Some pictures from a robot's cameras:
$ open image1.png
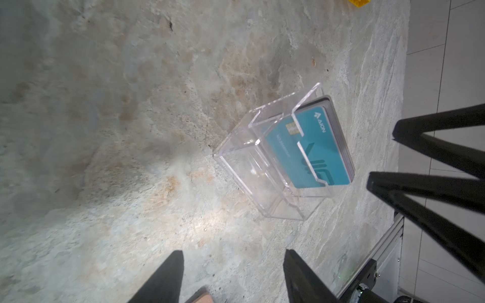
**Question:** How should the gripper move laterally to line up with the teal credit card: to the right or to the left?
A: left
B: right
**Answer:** B

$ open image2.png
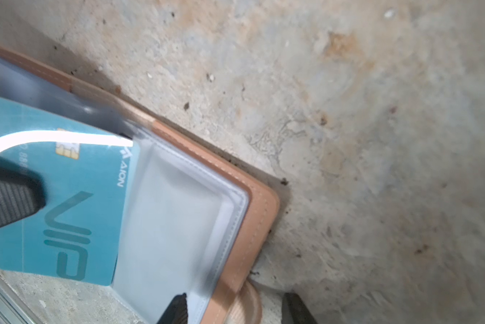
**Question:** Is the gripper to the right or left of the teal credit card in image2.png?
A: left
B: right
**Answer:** B

